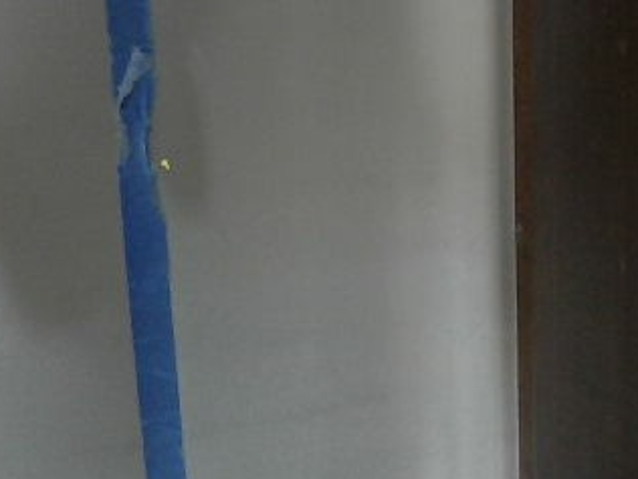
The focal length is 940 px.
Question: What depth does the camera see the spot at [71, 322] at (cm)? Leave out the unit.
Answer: 24.0

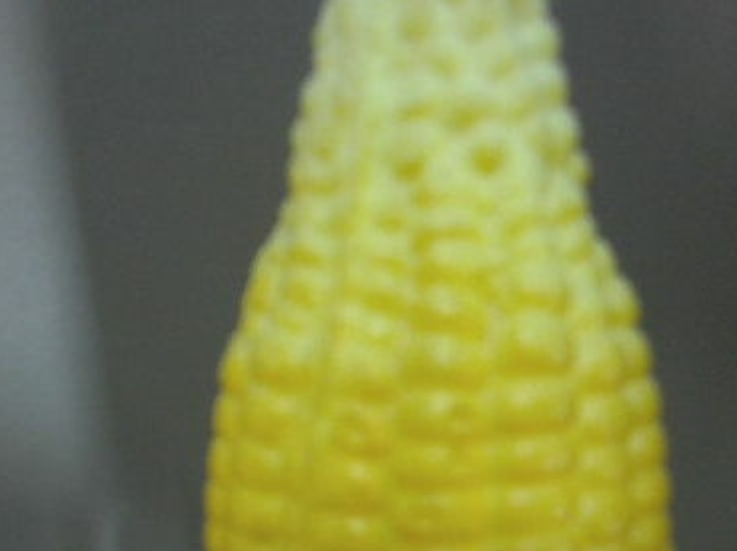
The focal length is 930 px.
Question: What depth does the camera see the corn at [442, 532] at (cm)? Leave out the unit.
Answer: 9.6

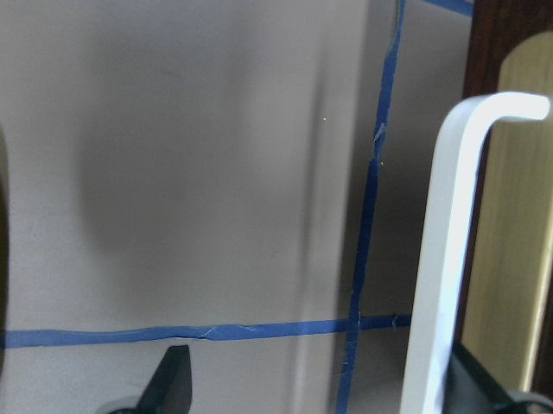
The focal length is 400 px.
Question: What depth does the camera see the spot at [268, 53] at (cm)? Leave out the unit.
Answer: 25.1

